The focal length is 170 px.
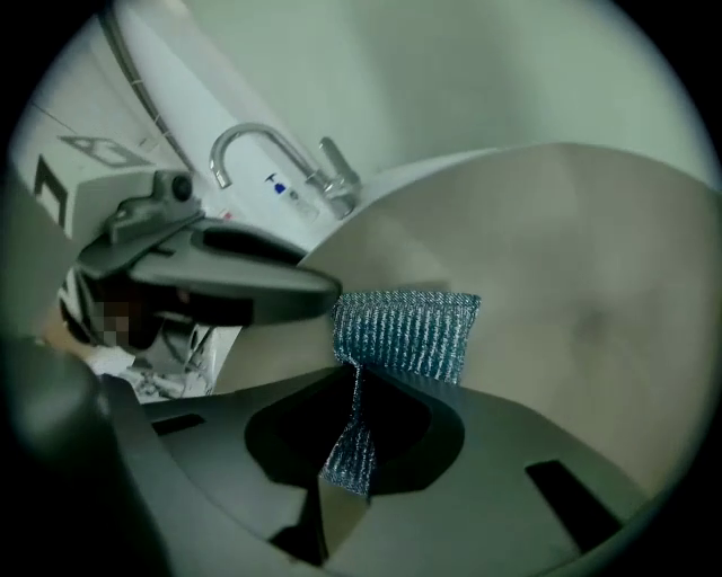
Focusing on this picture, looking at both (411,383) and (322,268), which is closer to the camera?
(411,383)

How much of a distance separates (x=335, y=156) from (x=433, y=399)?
0.309 meters

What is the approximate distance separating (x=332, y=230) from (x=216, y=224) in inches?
11.30

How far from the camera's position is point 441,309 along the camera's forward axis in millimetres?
101

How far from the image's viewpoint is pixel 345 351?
0.110 m

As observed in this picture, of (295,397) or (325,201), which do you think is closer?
(295,397)

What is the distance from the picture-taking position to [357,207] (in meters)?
0.332

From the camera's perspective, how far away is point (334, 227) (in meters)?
0.359

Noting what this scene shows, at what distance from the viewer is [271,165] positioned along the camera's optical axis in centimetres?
42.8

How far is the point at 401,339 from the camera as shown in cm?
10.4

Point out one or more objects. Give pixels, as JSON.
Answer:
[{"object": "blue mesh scrubber", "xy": [406, 334]}]

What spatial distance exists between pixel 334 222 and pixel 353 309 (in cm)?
30.8

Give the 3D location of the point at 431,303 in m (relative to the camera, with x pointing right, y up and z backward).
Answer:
(0.044, -0.011, -0.102)

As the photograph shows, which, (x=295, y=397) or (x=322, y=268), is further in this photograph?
(x=322, y=268)

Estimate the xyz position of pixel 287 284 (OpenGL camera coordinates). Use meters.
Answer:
(-0.032, 0.001, -0.070)

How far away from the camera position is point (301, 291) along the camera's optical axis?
0.074m

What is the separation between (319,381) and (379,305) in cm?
5.7

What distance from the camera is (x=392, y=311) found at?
107mm
